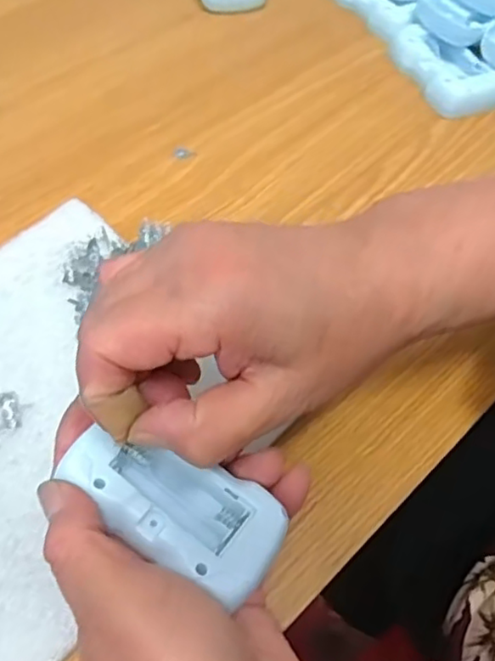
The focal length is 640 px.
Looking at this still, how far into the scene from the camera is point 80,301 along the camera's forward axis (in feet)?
1.094

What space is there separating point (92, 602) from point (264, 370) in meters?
0.094

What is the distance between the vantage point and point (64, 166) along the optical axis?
0.426 metres

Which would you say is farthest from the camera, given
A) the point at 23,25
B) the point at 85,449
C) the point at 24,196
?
the point at 23,25

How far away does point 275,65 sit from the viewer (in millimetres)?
504

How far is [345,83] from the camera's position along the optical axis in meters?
0.497

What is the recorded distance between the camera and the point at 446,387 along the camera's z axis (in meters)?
0.340

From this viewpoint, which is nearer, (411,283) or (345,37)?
(411,283)

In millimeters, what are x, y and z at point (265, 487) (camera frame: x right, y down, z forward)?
(7, 63, 247)

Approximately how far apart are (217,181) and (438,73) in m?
0.185

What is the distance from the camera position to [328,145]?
0.455 m

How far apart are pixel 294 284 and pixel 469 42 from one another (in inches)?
14.54

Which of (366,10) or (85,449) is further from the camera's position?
(366,10)

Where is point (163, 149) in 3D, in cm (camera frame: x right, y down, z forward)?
(-5.6, -11.5, 43.6)

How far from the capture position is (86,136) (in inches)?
17.53

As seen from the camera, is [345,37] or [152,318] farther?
[345,37]

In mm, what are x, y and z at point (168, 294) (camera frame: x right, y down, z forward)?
(-25, -10, 205)

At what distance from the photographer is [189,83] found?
0.478 meters

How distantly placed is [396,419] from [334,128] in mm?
230

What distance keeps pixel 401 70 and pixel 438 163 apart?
0.096m

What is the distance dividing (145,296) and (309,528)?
0.143 m

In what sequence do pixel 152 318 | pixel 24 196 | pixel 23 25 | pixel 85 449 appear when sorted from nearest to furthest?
pixel 152 318, pixel 85 449, pixel 24 196, pixel 23 25

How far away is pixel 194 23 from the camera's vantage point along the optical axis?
20.48 inches
